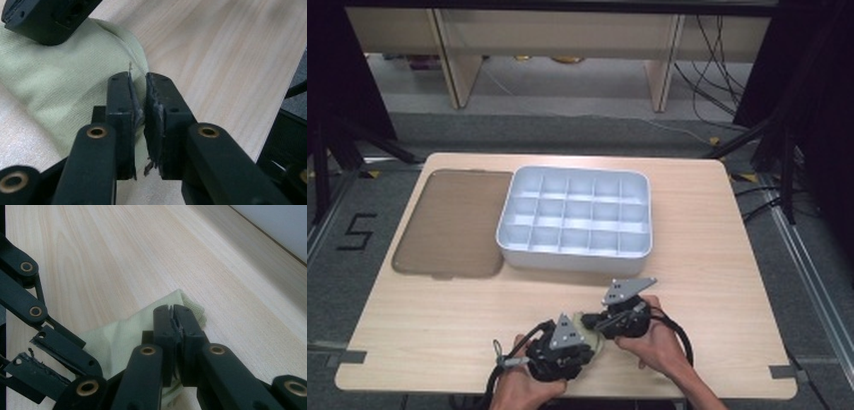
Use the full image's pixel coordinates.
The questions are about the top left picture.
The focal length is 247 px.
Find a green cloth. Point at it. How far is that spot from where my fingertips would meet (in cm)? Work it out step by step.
Where the fingertips would meet: at (138, 92), depth ≈ 11.4 cm
Green cloth: at (65, 72), depth ≈ 9.4 cm
Ahead = object depth − fingertip depth = 9.4 − 11.4 = -2.0 cm
Right of the fingertips ≈ -3.0 cm
Down from the fingertips ≈ -0.9 cm
Total distance = √(ahead² + right² + down²) = √((-2.0)² + (-3.0)² + (-0.9)²) = 3.7 cm
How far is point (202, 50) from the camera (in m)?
0.151
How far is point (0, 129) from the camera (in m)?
0.116
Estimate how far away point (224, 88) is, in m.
0.141
